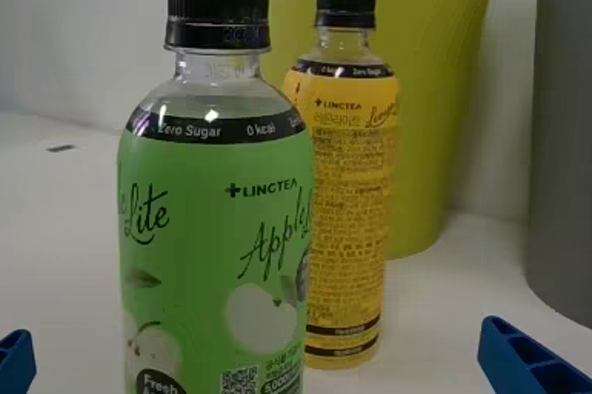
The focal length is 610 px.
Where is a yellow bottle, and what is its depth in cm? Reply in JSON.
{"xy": [343, 203], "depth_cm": 31.0}
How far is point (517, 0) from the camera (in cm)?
53.1
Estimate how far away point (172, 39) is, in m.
0.18
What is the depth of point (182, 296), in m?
0.18
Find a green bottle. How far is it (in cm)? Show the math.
Position in the image: (214, 288)
Edges: (120, 281), (306, 281)
Size in pixels = 306 − 120 = 186 px
Physical size ≈ 5.9 cm
Distance from the camera = focal length × physical size ÷ size in pixels = 610 × 5.9 ÷ 186 = 19.3 cm
